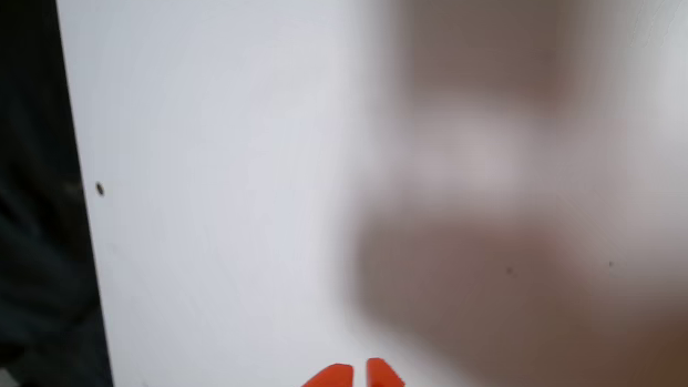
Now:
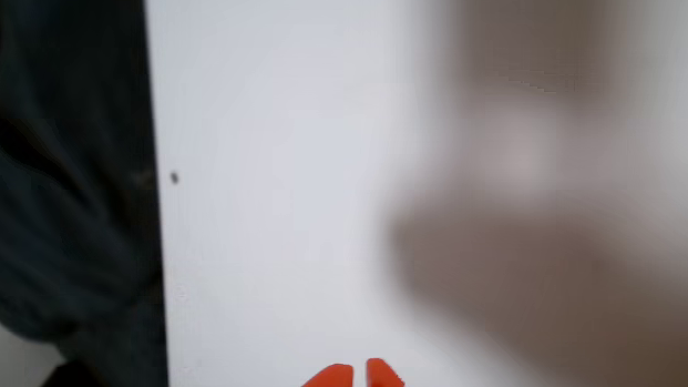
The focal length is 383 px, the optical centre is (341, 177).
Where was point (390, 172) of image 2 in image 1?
[320, 174]
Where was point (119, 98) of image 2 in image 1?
[42, 103]
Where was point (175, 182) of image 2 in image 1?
[101, 193]
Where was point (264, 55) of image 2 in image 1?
[179, 52]
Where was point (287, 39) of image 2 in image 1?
[201, 33]
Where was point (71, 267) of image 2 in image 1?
[7, 288]
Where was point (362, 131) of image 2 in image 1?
[288, 131]
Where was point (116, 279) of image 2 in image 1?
[58, 298]
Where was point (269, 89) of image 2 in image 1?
[188, 88]
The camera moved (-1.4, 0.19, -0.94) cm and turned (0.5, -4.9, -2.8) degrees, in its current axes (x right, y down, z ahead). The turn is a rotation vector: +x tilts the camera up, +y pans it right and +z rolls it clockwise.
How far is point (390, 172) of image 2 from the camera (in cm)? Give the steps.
Same point in image 1: (320, 174)
Lens distortion: small
Corrected for the turn = (320, 174) rotated by (-0.5, 4.9, 2.8) degrees = (353, 177)
Parallax in x = 353 - 390 = -37 px
Pixels from centre = 353 - 341 = 12 px
Depth = (focal length * move right - pixels from centre * move ahead) / parallax = (383 * (-1.4) - 12 * (-0.94)) / (-37) = (-536.2 - (-11.28)) / (-37) = -524.92 / (-37) = 14.2 cm
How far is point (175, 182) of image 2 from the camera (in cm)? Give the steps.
Same point in image 1: (101, 193)
Lens distortion: small
Corrected for the turn = (101, 193) rotated by (-0.5, 4.9, 2.8) degrees = (144, 185)
Parallax in x = 144 - 175 = -31 px
Pixels from centre = 144 - 341 = -197 px
Depth = (focal length * move right - pixels from centre * move ahead) / parallax = (383 * (-1.4) - (-197) * (-0.94)) / (-31) = (-536.2 - 185.18) / (-31) = -721.38 / (-31) = 23.3 cm
